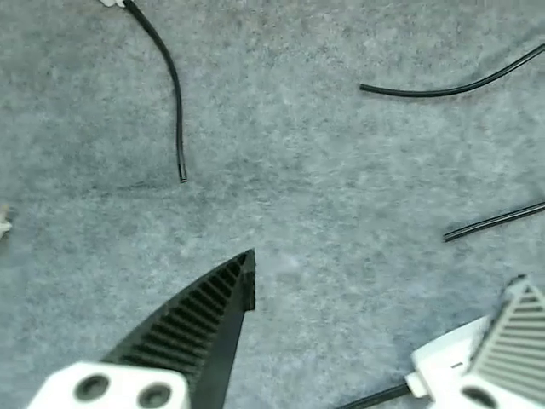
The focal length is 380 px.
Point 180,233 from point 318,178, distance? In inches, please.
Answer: 3.4
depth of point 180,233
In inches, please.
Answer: 8.9
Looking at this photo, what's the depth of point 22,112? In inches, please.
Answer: 9.7
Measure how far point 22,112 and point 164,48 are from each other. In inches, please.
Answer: 4.0
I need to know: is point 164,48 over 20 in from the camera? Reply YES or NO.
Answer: NO
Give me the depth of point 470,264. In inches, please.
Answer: 8.0
